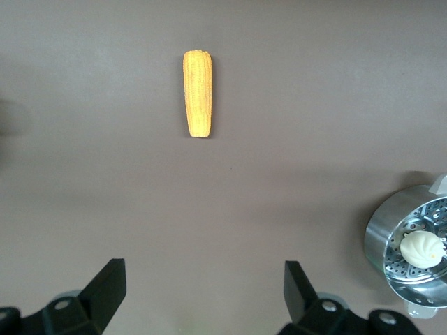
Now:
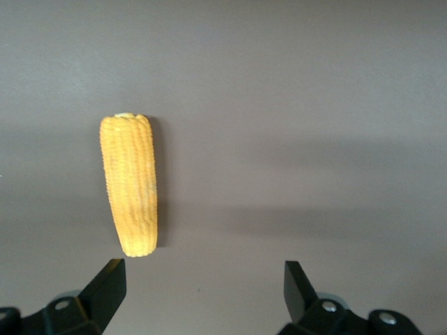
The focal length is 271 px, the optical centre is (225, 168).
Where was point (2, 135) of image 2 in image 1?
[117, 65]
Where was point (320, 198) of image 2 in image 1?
[306, 108]
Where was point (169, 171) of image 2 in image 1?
[218, 89]
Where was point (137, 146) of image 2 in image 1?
[206, 67]
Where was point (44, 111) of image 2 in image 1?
[145, 50]
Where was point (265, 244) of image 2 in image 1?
[273, 137]
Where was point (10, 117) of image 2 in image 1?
[124, 54]
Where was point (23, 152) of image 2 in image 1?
[129, 76]
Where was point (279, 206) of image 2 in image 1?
[282, 112]
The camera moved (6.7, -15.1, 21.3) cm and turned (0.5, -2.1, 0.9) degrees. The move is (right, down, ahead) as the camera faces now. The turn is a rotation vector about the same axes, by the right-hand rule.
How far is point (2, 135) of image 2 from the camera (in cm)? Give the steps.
Match in image 1: (117, 65)
Lens distortion: small
Without the rotation = (117, 65) rotated by (-0.5, 2.1, -0.9) degrees = (127, 71)
Shift in x = 127 - 2 = 125 px
Pixels from centre = 127 - 225 = -98 px
Depth = (focal length * move right - pixels from centre * move ahead) / shift = (271 * 6.7 - (-98) * 21.3) / 125 = (1815.7 - (-2087.4)) / 125 = 3903.1 / 125 = 31.2 cm
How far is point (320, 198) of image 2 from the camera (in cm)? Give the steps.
Match in image 1: (306, 108)
Lens distortion: small
Without the rotation = (306, 108) rotated by (-0.5, 2.1, -0.9) degrees = (316, 108)
Shift in y = 108 - 198 = -90 px
Pixels from centre = 108 - 168 = -60 px
Depth = (focal length * move down - pixels from centre * move ahead) / shift = (271 * (-15.1) - (-60) * 21.3) / (-90) = (-4092.1 - (-1278)) / (-90) = -2814.1 / (-90) = 31.3 cm
